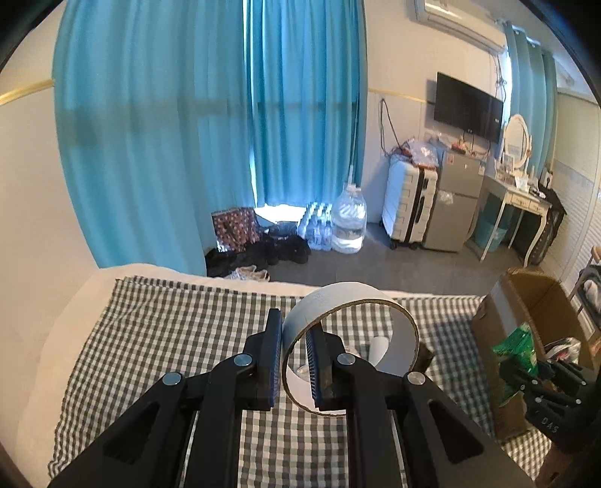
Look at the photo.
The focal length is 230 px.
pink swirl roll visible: 0
the spot at pixel [432, 259] or the tape roll in front: the tape roll
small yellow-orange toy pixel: not in frame
